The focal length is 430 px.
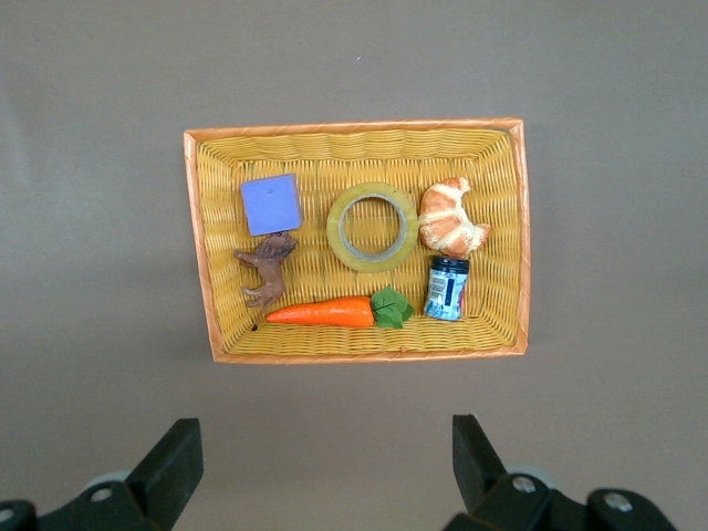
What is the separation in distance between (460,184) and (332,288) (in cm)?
21.3

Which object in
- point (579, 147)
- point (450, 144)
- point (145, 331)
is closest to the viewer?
point (450, 144)

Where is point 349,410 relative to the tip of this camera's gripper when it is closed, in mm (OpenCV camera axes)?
(0, 143, 439)

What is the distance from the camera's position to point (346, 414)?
0.604 metres

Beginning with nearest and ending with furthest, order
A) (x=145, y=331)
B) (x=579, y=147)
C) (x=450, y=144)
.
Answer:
(x=450, y=144) < (x=579, y=147) < (x=145, y=331)

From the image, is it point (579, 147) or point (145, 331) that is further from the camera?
point (145, 331)

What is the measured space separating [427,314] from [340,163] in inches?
8.91

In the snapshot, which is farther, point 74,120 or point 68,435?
point 68,435

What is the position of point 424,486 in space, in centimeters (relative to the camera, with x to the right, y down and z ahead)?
(9.8, 31.8, 61.8)

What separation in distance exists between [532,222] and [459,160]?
129mm

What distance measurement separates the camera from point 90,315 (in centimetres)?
58.7

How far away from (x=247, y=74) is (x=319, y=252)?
24.5 centimetres

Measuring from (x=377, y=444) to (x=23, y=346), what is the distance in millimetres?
516

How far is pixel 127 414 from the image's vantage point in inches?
23.85

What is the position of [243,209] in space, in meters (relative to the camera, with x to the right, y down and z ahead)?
(-0.145, -0.075, 0.554)

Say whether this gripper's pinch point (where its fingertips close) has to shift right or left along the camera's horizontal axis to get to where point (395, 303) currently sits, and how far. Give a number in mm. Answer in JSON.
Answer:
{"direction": "right", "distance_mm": 61}

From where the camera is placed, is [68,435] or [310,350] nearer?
[310,350]

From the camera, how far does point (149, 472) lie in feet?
0.375

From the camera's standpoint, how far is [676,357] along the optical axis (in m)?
0.590

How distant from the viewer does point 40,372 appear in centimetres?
59.8

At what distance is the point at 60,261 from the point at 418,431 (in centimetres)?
54.9

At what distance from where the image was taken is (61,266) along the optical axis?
57.8cm

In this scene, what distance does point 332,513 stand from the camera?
624 millimetres

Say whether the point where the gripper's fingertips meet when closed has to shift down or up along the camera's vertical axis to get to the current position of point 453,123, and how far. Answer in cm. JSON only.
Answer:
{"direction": "up", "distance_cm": 22.3}

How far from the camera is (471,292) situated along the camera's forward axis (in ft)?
1.903

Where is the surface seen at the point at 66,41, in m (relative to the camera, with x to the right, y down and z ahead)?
(-0.368, -0.287, 0.540)

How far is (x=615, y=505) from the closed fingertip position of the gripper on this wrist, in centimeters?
9.8
